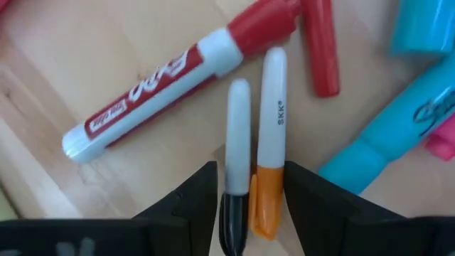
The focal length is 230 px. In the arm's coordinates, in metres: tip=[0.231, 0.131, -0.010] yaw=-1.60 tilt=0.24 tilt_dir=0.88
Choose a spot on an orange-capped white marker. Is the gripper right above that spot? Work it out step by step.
Orange-capped white marker: at (268, 139)
Spot straight below the gripper: (250, 168)
Gap right in the image ≈ 0.009 m
Gap up in the image ≈ 0.016 m
Image right, in the arm's axes = (cos(yaw), sin(yaw)) = (cos(-1.60), sin(-1.60)) = (-0.029, -1.000)
Image up, in the arm's axes = (-sin(yaw), cos(yaw)) = (1.000, -0.029)
Move = gap right · image right + gap up · image up = 0.009 · (-0.029, -1.000) + 0.016 · (1.000, -0.029) = (0.016, -0.009) m
Goal = tip + move = (0.231, 0.131) + (0.016, -0.009) = (0.247, 0.122) m
Length of the move = √(0.016² + (-0.009)²) = 0.018 m
Lined up (within 0.02 m)? 0.018 < 0.02, so yes
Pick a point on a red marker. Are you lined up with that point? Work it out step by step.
Red marker: at (174, 75)
Spot straight below the gripper: (250, 168)
Gap right in the image ≈ -0.029 m
Gap up in the image ≈ 0.043 m
Image right, in the arm's axes = (cos(yaw), sin(yaw)) = (cos(-1.60), sin(-1.60)) = (-0.029, -1.000)
Image up, in the arm's axes = (-sin(yaw), cos(yaw)) = (1.000, -0.029)
Move = gap right · image right + gap up · image up = -0.029 · (-0.029, -1.000) + 0.043 · (1.000, -0.029) = (0.044, 0.028) m
Goal = tip + move = (0.231, 0.131) + (0.044, 0.028) = (0.275, 0.159) m
Length of the move = √(0.044² + 0.028²) = 0.052 m
Lined up (within 0.02 m)? 0.052 ≥ 0.02, so no
